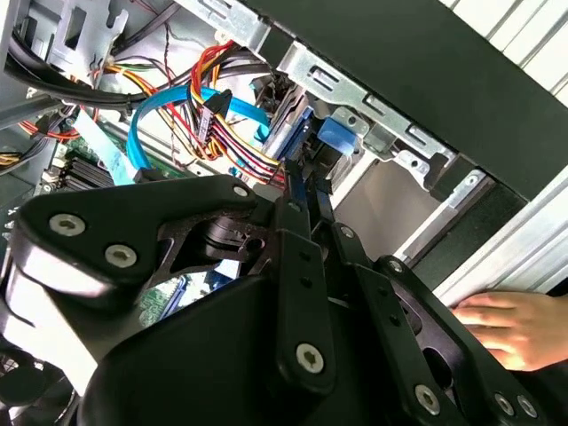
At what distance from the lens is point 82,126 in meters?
0.115

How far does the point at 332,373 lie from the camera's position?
0.206 ft

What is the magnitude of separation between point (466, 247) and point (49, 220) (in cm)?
16.4

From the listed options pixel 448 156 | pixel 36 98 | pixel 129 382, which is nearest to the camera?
pixel 129 382

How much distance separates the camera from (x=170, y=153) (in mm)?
319

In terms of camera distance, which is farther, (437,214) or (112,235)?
(437,214)

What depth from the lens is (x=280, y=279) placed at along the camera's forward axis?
0.260ft

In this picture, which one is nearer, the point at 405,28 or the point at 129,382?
the point at 129,382

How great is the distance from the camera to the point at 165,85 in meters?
0.250

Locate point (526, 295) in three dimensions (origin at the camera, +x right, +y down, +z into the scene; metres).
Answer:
(0.271, 0.094, 0.386)

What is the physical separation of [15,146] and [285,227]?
1.104ft

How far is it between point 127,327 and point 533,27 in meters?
0.354

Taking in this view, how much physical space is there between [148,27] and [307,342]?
287mm

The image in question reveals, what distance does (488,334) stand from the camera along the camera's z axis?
369mm

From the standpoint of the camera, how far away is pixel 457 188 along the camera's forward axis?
0.157 meters

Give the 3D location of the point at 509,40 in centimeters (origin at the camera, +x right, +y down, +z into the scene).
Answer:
(18.4, -13.8, 28.2)

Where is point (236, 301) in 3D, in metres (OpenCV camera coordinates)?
(-0.010, 0.020, 0.078)

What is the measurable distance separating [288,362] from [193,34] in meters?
0.287

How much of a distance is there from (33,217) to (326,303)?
61mm

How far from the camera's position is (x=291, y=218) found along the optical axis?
11.0 centimetres

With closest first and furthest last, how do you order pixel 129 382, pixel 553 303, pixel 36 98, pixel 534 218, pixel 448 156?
pixel 129 382 < pixel 448 156 < pixel 36 98 < pixel 534 218 < pixel 553 303

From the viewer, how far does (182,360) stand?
0.060 meters

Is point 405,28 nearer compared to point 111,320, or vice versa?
point 111,320
